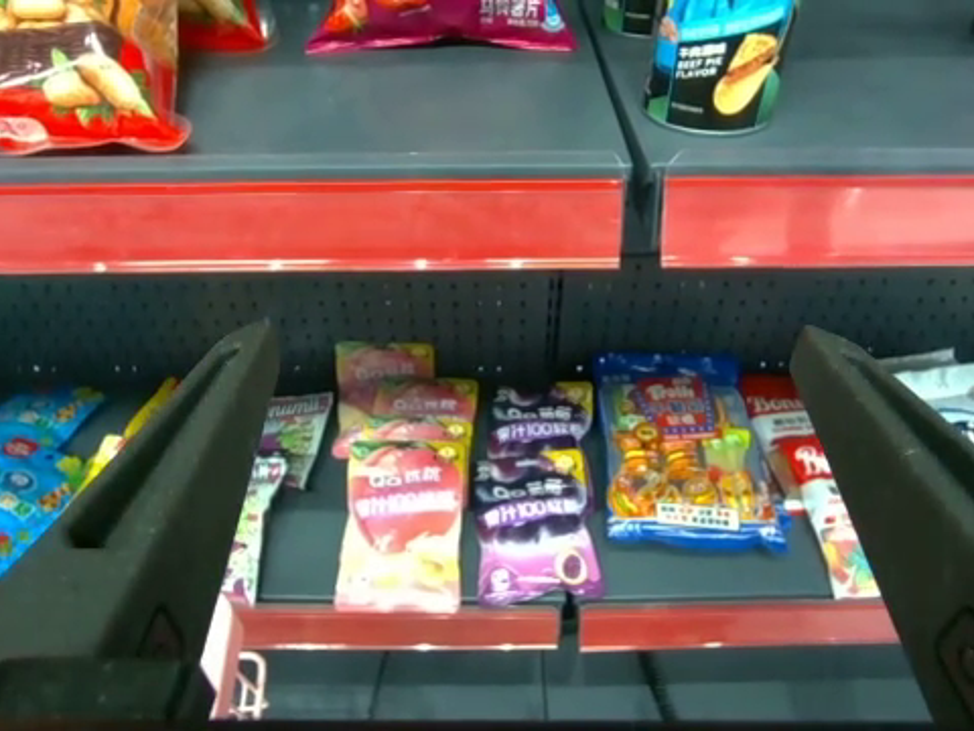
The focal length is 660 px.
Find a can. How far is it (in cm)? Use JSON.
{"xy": [723, 37], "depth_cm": 29.5}
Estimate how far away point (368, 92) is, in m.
0.365
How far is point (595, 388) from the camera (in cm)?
73.5
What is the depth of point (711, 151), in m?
0.304
